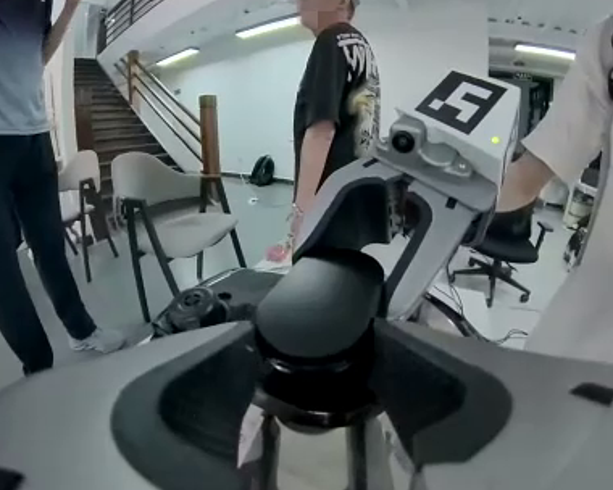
[request] is the camera less than 480 mm away from point (139, 165)
Answer yes or no.
[reply] no
[request] Give the 3D distance separating point (249, 166) and point (216, 7). (Unit: millimeters)
[reply] 2417
[request] If I'm looking through this camera, how far away is point (355, 237) in millimeters?
[reply] 217
[request] I'd like the distance from the camera to point (454, 126). (Unit: millimeters)
[reply] 140
[request] Does point (368, 171) fall at a range of less than 100 mm from the camera? Answer yes or no.
[reply] no
[request] From where the camera sits, does point (249, 166) lie nearer than point (500, 176)? Answer yes or no.
[reply] no
